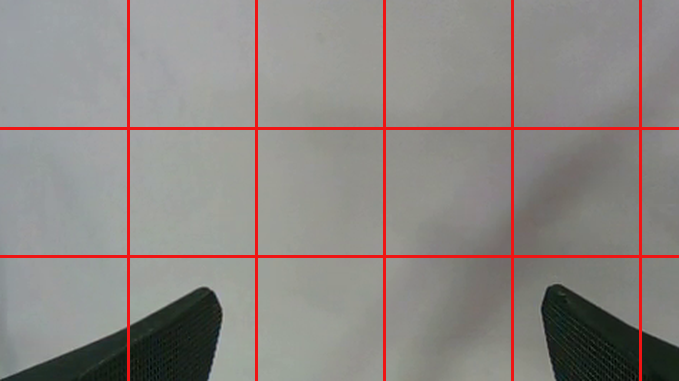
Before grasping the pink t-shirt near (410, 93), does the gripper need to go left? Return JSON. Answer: {"estimate": false}
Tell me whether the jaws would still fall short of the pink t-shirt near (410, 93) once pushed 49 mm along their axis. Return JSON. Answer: {"estimate": true}
